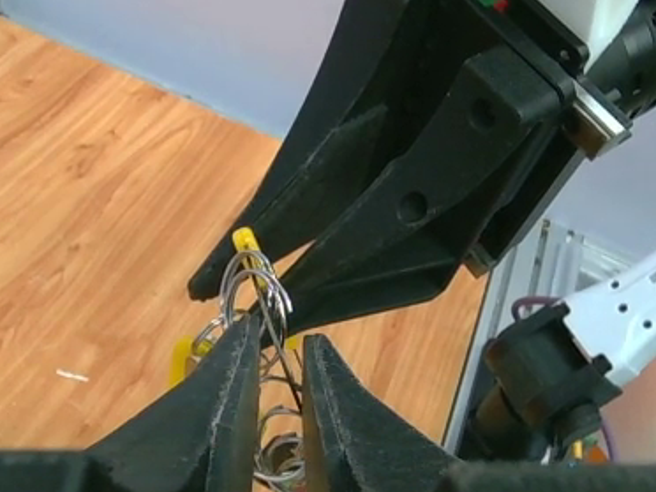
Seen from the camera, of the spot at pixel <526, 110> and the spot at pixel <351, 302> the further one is the spot at pixel <351, 302>.
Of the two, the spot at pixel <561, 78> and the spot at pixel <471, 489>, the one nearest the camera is the spot at pixel <471, 489>.
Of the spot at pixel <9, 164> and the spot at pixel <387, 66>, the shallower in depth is the spot at pixel <387, 66>.
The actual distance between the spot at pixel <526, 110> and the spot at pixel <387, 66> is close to 4.3 cm.
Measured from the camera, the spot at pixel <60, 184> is 66.7 cm away.
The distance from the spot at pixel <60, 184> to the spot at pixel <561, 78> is 59.7 cm.
